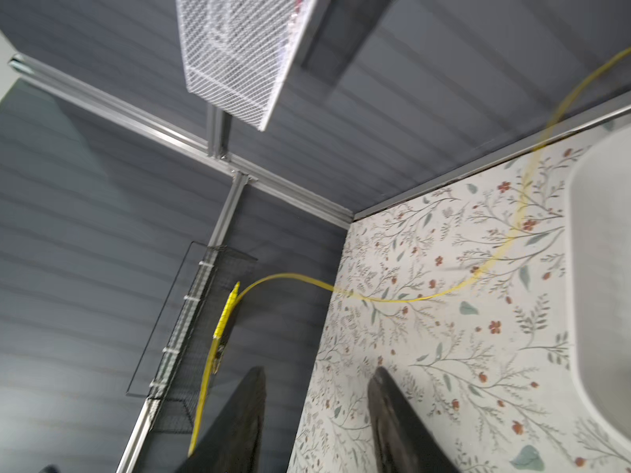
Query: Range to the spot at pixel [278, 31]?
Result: 23.3 centimetres
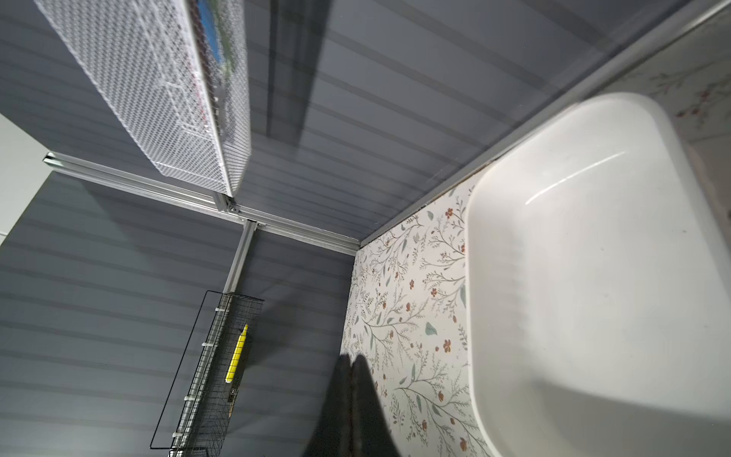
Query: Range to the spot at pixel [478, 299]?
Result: 25.5 centimetres
